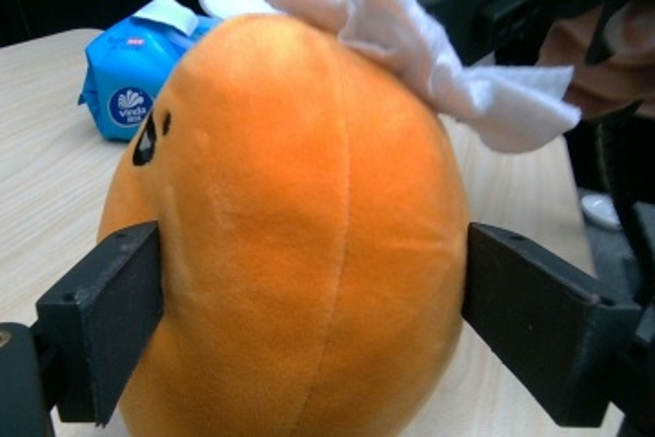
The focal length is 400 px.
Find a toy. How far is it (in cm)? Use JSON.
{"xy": [301, 237], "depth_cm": 7.2}
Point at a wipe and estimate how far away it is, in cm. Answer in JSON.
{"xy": [455, 73], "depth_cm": 9.0}
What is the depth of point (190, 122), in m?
0.079
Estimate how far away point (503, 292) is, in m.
0.081
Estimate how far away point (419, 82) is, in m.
0.083
